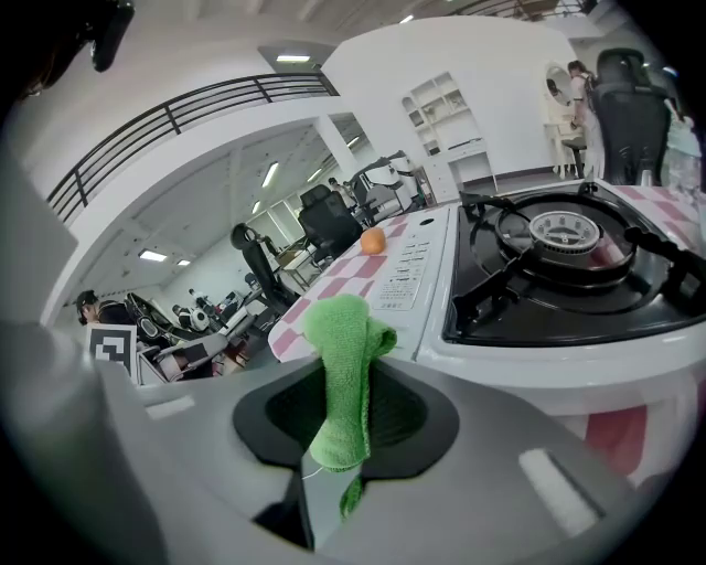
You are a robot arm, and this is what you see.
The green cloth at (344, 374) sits 3.1 inches from the camera.
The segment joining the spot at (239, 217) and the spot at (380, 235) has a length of 243.1 inches.
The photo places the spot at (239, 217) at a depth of 191.3 inches.
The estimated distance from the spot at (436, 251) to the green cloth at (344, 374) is 5.7 inches.
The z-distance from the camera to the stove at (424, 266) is 6.0 inches.
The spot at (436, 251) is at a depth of 6.3 inches.
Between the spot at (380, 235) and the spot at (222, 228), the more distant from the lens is the spot at (222, 228).
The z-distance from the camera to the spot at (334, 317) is 3.2 inches.
